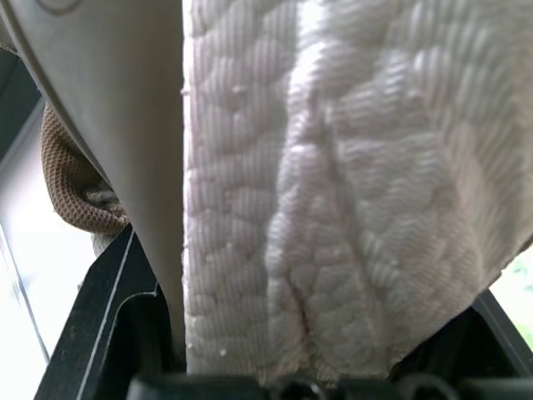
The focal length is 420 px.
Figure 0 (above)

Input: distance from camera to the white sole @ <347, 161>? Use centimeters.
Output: Approximately 7 cm.
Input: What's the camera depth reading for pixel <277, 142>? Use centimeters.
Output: Approximately 7 cm.
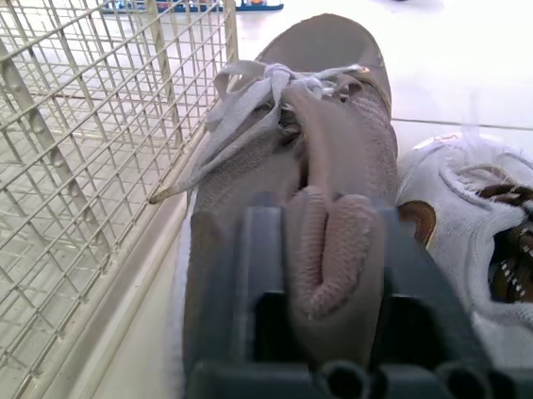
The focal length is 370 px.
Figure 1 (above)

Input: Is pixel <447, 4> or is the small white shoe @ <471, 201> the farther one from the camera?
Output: Pixel <447, 4>.
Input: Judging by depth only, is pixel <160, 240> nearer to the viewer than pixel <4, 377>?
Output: No.
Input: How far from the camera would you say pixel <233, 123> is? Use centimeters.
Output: Approximately 13 cm.
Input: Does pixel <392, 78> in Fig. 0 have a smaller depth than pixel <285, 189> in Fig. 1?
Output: Yes.
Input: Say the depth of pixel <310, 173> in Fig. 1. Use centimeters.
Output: Approximately 10 cm.
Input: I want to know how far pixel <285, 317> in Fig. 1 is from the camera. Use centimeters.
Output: Approximately 6 cm.
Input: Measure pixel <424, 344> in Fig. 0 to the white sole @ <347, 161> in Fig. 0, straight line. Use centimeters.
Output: Approximately 3 cm.
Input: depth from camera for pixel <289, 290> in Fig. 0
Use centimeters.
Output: Approximately 6 cm.
